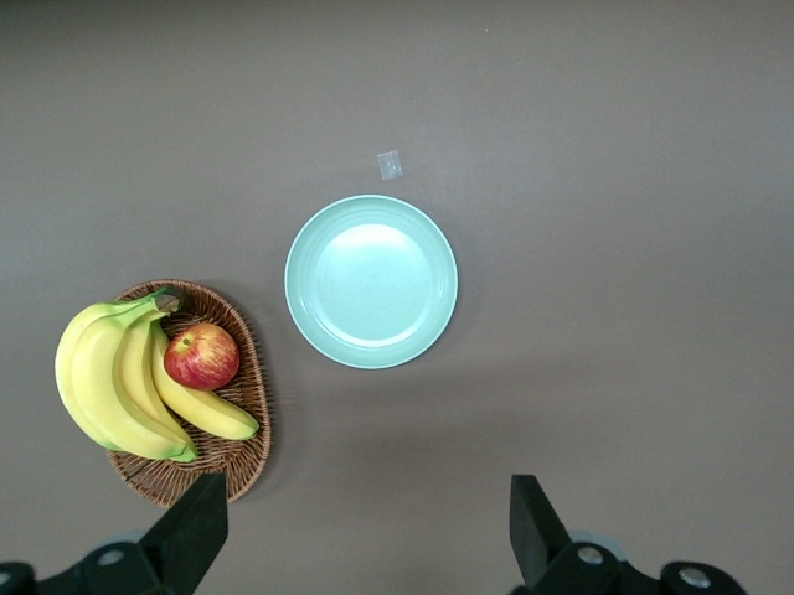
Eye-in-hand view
Q: Measure the sideways offset of the pale mint-green plate at column 370, row 275 from the jaws.
A: Just about 2.6 centimetres to the left.
Q: Up or down relative to the camera picture to get the arm pointing at the pale mint-green plate at column 370, row 275?
A: Up in the wrist-cam view.
